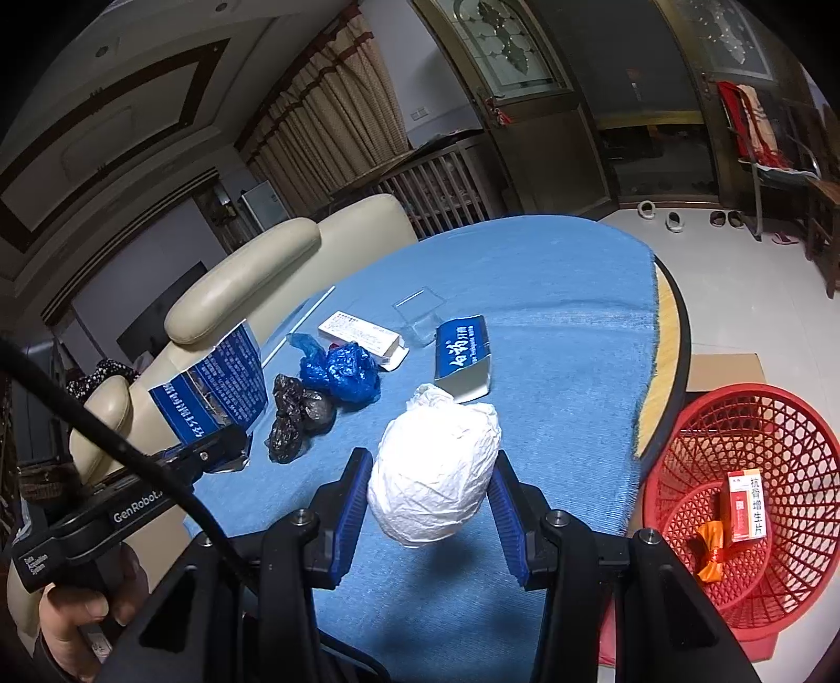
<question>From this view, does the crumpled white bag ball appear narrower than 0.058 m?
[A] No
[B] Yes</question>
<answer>B</answer>
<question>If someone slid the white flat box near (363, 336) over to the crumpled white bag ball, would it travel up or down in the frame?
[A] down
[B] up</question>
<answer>A</answer>
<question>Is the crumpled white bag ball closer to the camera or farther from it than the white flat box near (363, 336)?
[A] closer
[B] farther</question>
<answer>A</answer>
